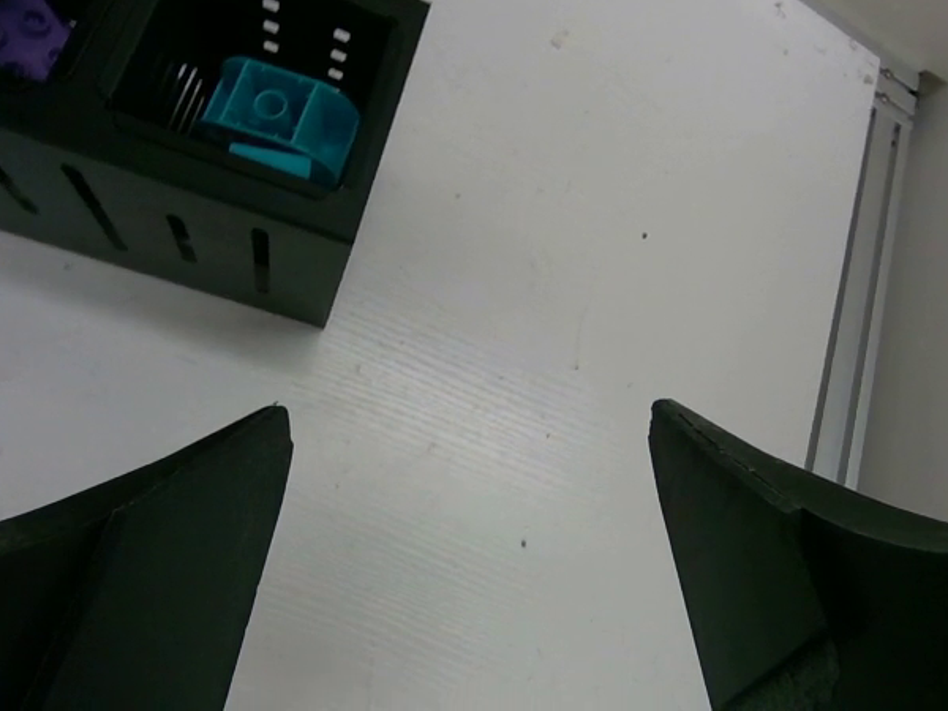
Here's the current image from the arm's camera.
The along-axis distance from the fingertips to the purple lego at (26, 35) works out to 15.6 cm.
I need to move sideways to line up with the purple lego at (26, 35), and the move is 16.9 cm left.
